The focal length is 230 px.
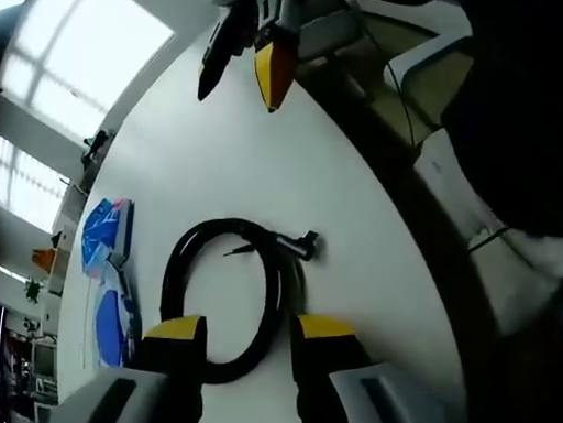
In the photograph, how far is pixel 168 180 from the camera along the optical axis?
12.36 inches

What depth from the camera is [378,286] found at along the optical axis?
112mm

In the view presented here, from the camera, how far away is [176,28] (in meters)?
1.48

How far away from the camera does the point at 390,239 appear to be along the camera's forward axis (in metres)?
0.12

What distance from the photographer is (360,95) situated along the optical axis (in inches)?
43.85

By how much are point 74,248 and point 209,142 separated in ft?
3.29

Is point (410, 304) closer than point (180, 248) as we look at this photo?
Yes

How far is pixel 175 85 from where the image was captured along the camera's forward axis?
66.0 centimetres

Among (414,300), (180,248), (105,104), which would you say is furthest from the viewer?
(105,104)

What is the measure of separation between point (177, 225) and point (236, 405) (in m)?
0.20

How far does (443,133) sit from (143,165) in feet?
1.96

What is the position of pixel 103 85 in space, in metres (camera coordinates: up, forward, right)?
(1.343, 1.652, -1.823)

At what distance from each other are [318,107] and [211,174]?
0.440 ft

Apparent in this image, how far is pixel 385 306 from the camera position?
4.15 inches

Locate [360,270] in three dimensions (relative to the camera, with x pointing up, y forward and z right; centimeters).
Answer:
(-3.2, 12.2, 4.4)

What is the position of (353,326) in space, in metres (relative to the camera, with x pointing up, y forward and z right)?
(-0.061, 0.110, 0.040)

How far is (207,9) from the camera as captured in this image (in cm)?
140.9

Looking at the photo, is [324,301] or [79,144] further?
[79,144]

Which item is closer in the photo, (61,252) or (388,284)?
(388,284)

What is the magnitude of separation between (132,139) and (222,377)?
849 millimetres

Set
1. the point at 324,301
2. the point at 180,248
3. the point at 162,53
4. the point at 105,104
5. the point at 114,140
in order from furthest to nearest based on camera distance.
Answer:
the point at 105,104 → the point at 162,53 → the point at 114,140 → the point at 180,248 → the point at 324,301

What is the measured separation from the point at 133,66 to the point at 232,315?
254.1 cm

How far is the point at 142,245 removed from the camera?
28.2 cm
